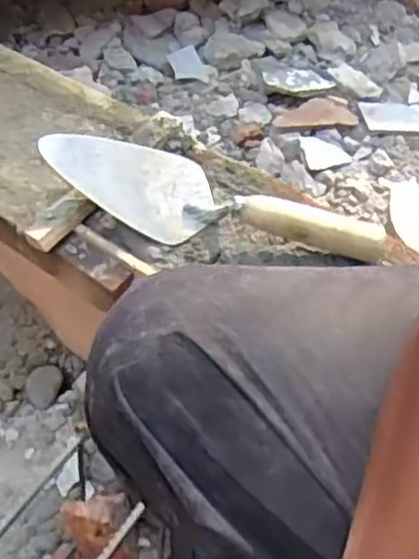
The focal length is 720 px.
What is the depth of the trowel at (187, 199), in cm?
67.6
